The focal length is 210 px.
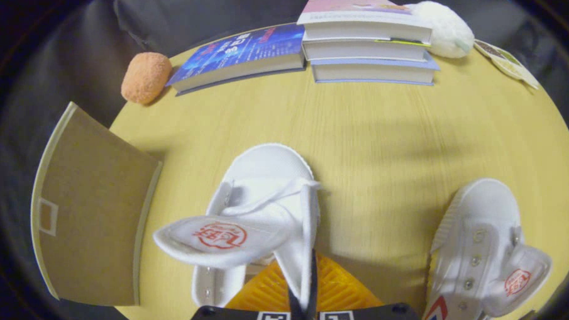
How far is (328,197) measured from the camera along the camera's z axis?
0.583 feet

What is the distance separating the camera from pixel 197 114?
0.30 m

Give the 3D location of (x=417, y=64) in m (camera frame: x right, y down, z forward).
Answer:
(0.165, -0.150, 0.201)

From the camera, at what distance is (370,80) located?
24.4 cm

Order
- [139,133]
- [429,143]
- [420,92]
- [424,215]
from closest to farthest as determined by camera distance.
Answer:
[424,215] < [429,143] < [420,92] < [139,133]

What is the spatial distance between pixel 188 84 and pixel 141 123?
14.5 centimetres

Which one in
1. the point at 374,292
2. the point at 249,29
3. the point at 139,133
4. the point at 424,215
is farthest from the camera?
the point at 249,29

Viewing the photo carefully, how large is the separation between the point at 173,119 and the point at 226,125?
0.428 feet

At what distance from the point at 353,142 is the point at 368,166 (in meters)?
0.03

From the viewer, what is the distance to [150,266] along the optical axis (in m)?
0.18

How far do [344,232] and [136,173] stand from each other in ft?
0.88

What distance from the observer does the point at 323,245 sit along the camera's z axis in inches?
6.15

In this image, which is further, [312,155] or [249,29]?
[249,29]

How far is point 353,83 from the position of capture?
0.811ft

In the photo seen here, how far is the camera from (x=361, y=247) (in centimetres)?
14.7

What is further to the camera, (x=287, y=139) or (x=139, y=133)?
(x=139, y=133)

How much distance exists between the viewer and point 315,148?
0.21 metres

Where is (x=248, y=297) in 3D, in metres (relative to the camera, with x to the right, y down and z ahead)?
(-0.021, 0.080, 0.083)

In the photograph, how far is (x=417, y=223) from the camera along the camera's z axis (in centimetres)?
14.3

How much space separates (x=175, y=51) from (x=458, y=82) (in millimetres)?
886

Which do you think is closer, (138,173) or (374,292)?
(374,292)

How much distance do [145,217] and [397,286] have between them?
1.005 ft

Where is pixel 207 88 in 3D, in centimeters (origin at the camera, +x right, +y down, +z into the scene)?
(-13.8, -14.6, 33.1)
